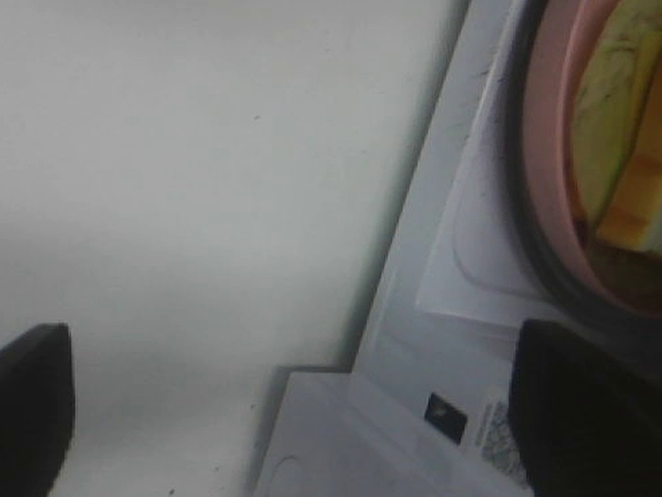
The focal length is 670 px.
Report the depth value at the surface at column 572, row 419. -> The surface at column 572, row 419 sits about 0.104m away.
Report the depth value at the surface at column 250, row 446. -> The surface at column 250, row 446 sits about 0.339m away.
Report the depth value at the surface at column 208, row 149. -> The surface at column 208, row 149 sits about 0.287m away.
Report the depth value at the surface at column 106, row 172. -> The surface at column 106, row 172 sits about 0.267m away.
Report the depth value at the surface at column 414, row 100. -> The surface at column 414, row 100 sits about 0.335m away.
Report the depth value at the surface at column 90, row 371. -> The surface at column 90, row 371 sits about 0.285m away.
